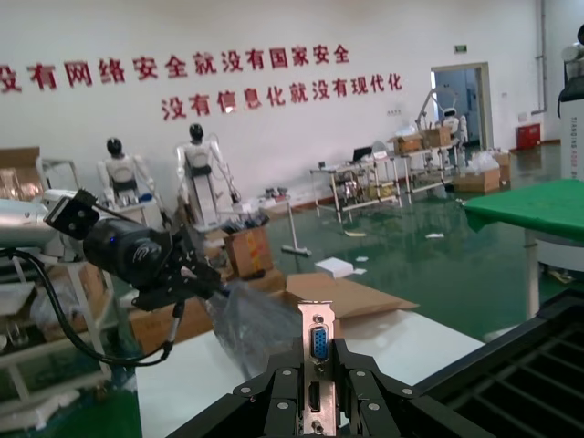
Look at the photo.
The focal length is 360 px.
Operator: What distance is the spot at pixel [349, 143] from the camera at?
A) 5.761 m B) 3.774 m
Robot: A)
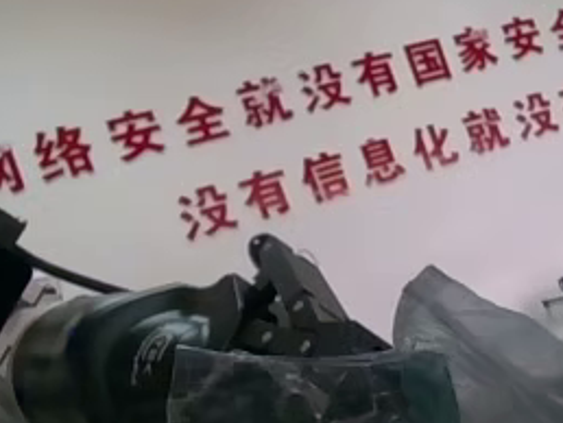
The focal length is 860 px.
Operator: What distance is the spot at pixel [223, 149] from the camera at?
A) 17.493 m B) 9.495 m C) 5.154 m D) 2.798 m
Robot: C)
